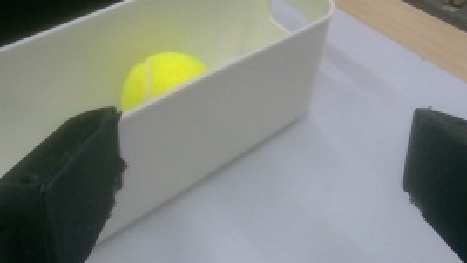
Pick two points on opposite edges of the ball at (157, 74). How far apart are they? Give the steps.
Actual size ≈ 5.2 cm
Opposite edges: (123, 92), (191, 58)
Apparent size = √((191 - 123)² + (92 - 58)²) = 76 px
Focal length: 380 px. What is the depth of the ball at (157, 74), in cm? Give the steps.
Distance from the camera = focal length · actual size / apparent size = 380 · 5.2 / 76 = 26.0 cm
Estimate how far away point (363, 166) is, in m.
0.266
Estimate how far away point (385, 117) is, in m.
0.296
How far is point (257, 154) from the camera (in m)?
0.276
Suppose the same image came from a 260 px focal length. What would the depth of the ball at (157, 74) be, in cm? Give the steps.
Distance from the camera = focal length · actual size / apparent size = 260 · 5.2 / 76 = 17.8 cm
